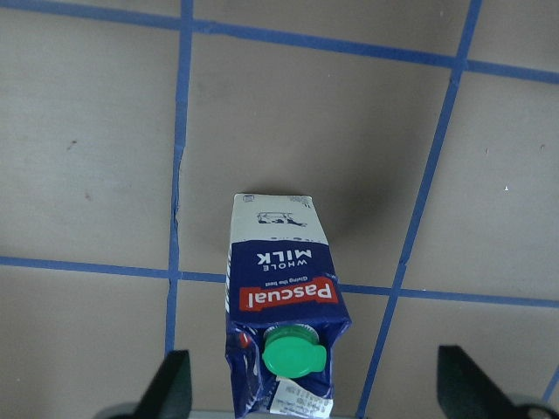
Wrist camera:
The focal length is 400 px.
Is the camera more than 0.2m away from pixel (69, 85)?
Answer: Yes.
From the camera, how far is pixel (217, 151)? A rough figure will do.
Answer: 0.37m.
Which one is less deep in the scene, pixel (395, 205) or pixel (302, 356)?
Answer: Pixel (302, 356).
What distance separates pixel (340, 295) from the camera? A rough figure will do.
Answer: 0.24m.
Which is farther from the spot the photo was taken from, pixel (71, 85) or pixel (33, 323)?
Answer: Pixel (33, 323).
